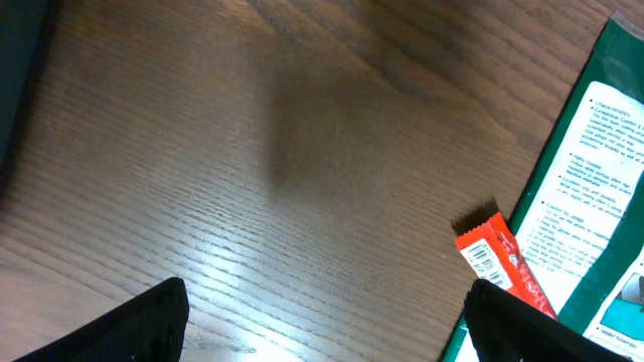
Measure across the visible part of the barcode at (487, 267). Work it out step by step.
Actual size ~ 1.5 cm
Opposite edges: (477, 275), (498, 259)
Apparent size = sqrt((498 - 477)**2 + (275 - 259)**2) = 26 px
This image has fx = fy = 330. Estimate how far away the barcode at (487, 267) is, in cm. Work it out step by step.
Depth = focal length * actual size / apparent size = 330 * 1.5 / 26 = 19.0 cm
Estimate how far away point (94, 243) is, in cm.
19.2
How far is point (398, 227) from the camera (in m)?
0.203
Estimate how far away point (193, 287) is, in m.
0.199
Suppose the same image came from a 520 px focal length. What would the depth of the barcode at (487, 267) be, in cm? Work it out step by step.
Depth = focal length * actual size / apparent size = 520 * 1.5 / 26 = 30.0 cm
